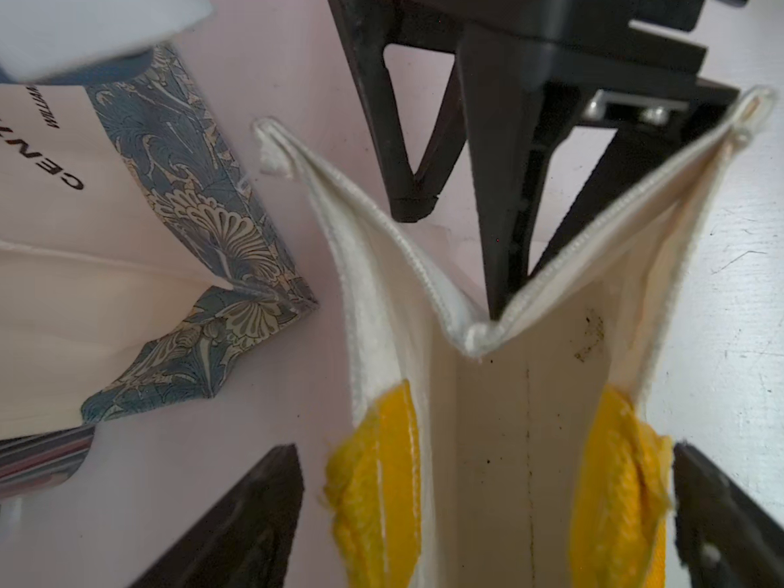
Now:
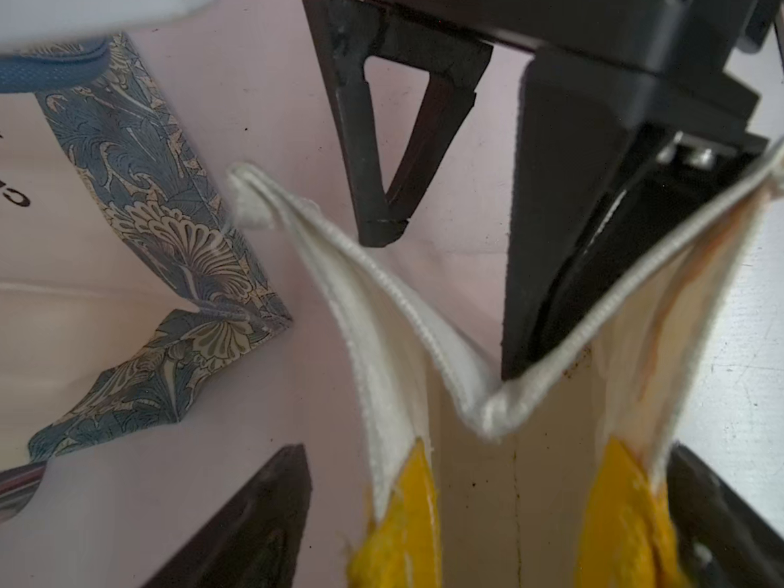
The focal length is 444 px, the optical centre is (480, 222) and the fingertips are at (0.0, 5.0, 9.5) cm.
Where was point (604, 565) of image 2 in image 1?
[594, 487]
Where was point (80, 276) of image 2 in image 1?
[128, 250]
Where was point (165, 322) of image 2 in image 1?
[202, 298]
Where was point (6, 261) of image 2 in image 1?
[66, 235]
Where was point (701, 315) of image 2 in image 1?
[676, 260]
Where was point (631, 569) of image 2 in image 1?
[617, 485]
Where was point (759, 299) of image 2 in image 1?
[774, 287]
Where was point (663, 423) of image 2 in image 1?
[646, 358]
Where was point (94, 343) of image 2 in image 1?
[139, 315]
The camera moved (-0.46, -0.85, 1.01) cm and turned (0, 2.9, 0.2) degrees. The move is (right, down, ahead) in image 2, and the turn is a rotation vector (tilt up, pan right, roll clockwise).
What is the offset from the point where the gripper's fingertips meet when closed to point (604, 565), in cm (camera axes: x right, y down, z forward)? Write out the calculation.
Match in image 1: (594, 487)
Lens distortion: small
Corrected for the turn = (594, 487) rotated by (0, -2.9, -0.2) degrees = (571, 484)
Parallax in y = 484 - 565 = -81 px
Pixels from centre = 484 - 222 = 262 px
Depth = (focal length × move down - pixels from centre × move ahead) / parallax = (444 × (-0.85) - 262 × 1.01) / (-81) = (-377.4 - 264.62) / (-81) = -642.02 / (-81) = 7.9 cm
Right of the camera ≈ 2.2 cm
Down from the camera ≈ 5.8 cm
Offset = (right, down, depth) - fingertips = (2.2, 5.8, 7.9) - (0.0, 5.0, 9.5) = (2.2, 0.8, -1.6) cm
Would the fingertips close on that exact spot? maybe
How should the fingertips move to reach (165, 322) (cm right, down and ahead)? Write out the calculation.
Match in image 1: (202, 298)
Lens distortion: small
Corrected for the turn = (202, 298) rotated by (0, -2.9, -0.2) degrees = (170, 302)
Parallax in y = 302 - 322 = -20 px
Pixels from centre = 302 - 222 = 80 px
Depth = (focal length × move down - pixels from centre × move ahead) / parallax = (444 × (-0.85) - 80 × 1.01) / (-20) = (-377.4 - 80.8) / (-20) = -458.2 / (-20) = 22.9 cm
Right of the camera ≈ -16.3 cm
Down from the camera ≈ 4.8 cm
Offset = (right, down, depth) - fingertips = (-16.3, 4.8, 22.9) - (0.0, 5.0, 9.5) = (-16.3, -0.2, 13.4) cm
Would the fingertips close on that exact spot? no
